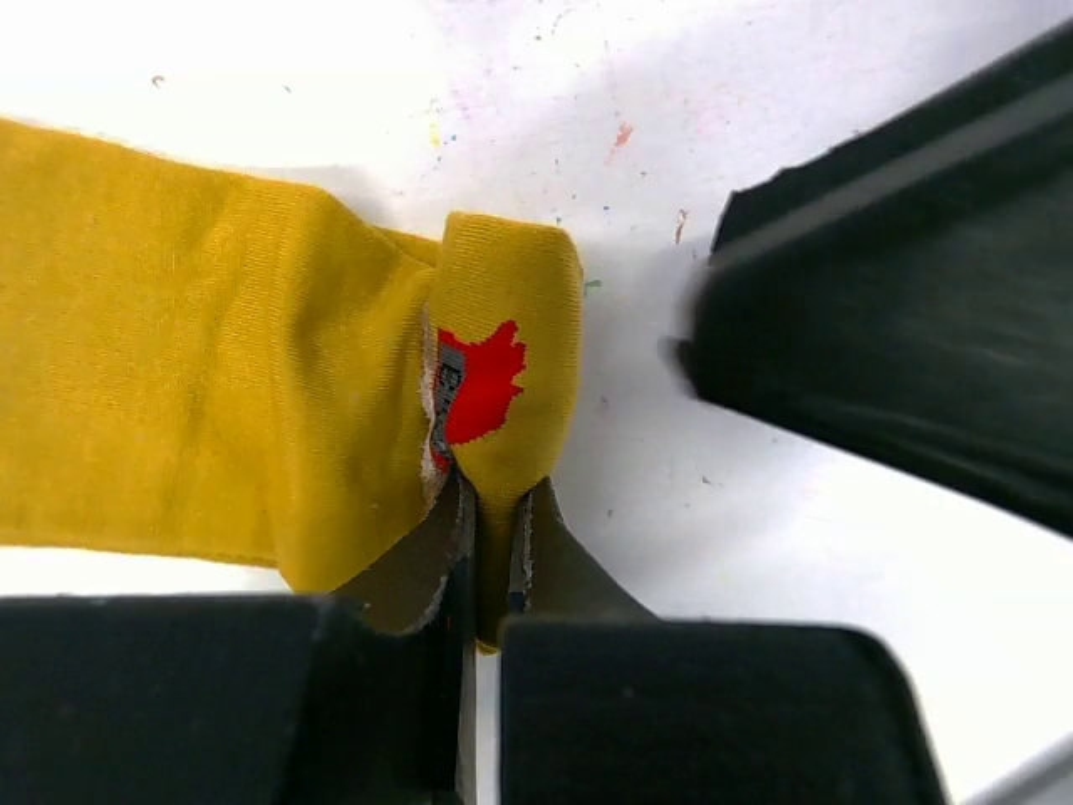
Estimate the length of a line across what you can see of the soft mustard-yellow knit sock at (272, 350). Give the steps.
Real size ≈ 8.0 cm
Edges: (239, 561), (299, 187)
Size in pixels = √((299 - 239)² + (561 - 187)²) = 379 px
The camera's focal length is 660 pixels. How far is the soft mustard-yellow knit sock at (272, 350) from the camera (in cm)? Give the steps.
Depth = focal length × real size / size in pixels = 660 × 8.0 / 379 = 13.9 cm
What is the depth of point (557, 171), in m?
0.161
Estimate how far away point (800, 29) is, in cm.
17.5
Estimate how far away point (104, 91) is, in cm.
13.1
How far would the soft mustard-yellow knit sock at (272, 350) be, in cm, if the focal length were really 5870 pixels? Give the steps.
Depth = focal length × real size / size in pixels = 5870 × 8.0 / 379 = 123.9 cm
